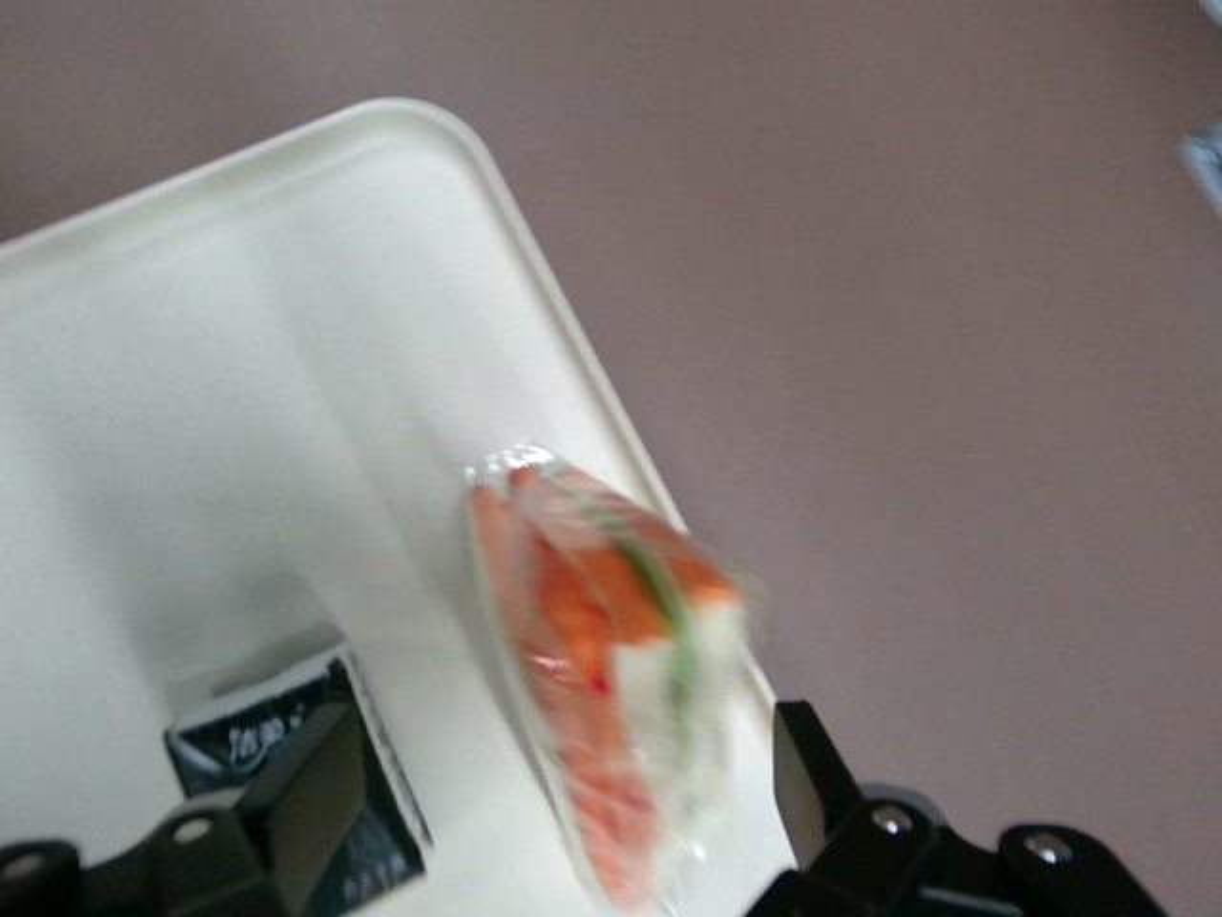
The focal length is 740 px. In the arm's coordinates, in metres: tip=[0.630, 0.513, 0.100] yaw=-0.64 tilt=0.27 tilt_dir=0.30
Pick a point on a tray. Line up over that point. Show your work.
Tray: at (264, 352)
Spot straight below the gripper: (567, 697)
Offset right in the picture ≈ -0.097 m
Offset up in the picture ≈ 0.101 m
Picture right, in the arm's axes = (cos(yaw), sin(yaw)) = (cos(-0.64), sin(-0.64)) = (0.802, -0.597)
Picture up, in the arm's axes = (-sin(yaw), cos(yaw)) = (0.597, 0.802)
Move = offset right × picture right + offset up × picture up = -0.097 × (0.802, -0.597) + 0.101 × (0.597, 0.802) = (-0.017, 0.139) m
New position = tip + move = (0.630, 0.513) + (-0.017, 0.139) = (0.613, 0.652) m
Length of the move = √((-0.017)² + 0.139²) = 0.140 m
Lined up to begin with (within 0.02 m)? 0.140 ≥ 0.02, so no
